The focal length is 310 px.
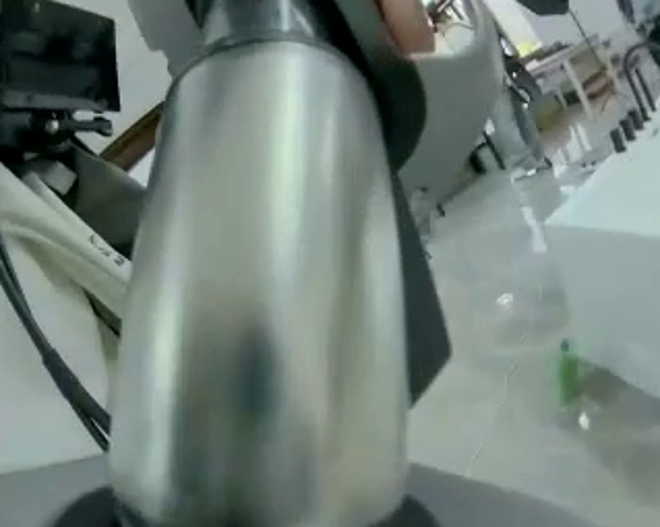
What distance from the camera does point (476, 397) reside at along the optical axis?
1159 mm

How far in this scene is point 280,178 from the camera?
0.187 ft

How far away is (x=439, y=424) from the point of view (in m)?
1.14

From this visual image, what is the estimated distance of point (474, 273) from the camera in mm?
1935

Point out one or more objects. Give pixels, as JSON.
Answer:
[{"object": "silver wand", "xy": [255, 288]}]

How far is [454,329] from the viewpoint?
63.14 inches

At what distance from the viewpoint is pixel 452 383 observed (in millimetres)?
1293

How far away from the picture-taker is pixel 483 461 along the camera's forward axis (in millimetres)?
904

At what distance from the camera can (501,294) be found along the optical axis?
63.75 inches
